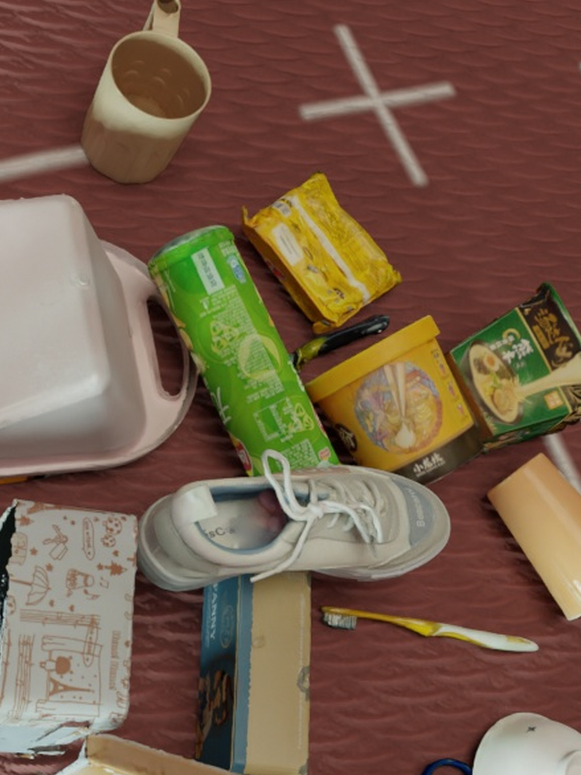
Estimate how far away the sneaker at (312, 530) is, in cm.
82.3
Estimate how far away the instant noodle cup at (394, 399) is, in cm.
96.7
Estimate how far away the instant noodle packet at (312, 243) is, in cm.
103.8
